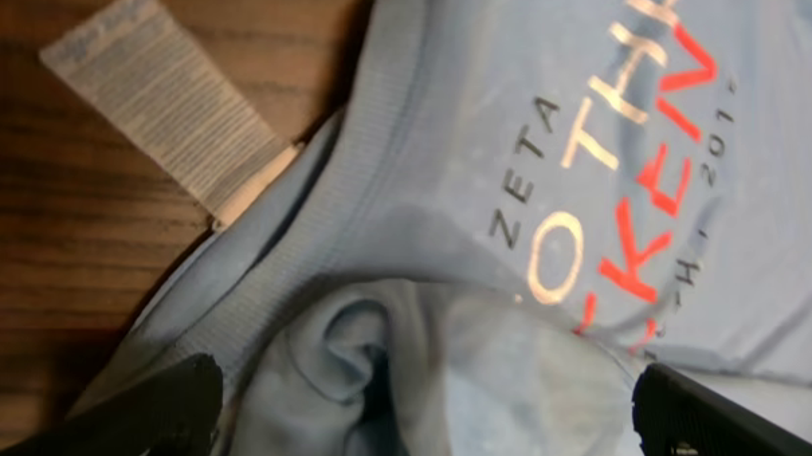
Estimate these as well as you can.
Q1. To approach the white ribbed strip from its side facing away from the gripper, should you come in from the right or left, in the camera's view?
A1. left

Q2. Does the left half of the photo contain more or less of the white ribbed strip than the right half?
A2. more

